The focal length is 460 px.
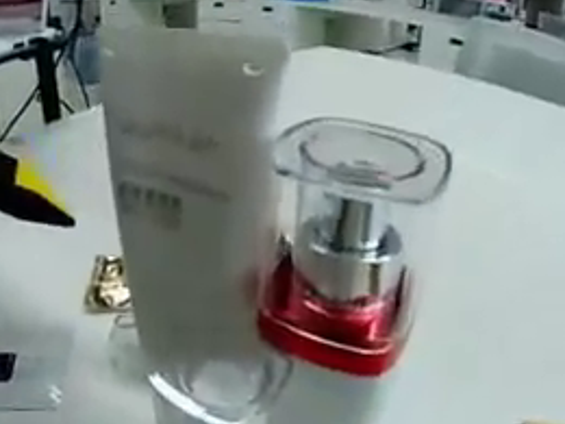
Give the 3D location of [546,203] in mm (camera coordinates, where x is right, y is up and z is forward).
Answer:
(295, 13, 450)

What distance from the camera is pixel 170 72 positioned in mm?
104

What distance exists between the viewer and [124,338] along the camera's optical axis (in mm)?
257

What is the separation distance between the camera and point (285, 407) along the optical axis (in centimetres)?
11.6

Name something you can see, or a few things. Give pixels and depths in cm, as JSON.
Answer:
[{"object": "pump bottle", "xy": [348, 285], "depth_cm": 9.9}]

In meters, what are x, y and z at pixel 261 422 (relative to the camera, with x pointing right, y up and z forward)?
(-0.004, -0.049, 0.099)

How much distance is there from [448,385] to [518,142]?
505 mm

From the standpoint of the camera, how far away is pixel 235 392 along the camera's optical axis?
95 millimetres

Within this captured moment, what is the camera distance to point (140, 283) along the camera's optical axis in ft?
0.438

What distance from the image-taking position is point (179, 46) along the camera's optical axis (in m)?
0.100

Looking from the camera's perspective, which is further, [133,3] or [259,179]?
[133,3]

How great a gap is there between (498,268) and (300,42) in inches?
102.08

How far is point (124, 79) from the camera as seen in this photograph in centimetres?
11.1

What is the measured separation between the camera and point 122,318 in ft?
0.892

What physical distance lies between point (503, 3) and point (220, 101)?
4707 mm

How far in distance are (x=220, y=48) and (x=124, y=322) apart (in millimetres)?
220

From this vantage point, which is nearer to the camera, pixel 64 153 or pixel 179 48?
pixel 179 48

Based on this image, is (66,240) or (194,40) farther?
(66,240)
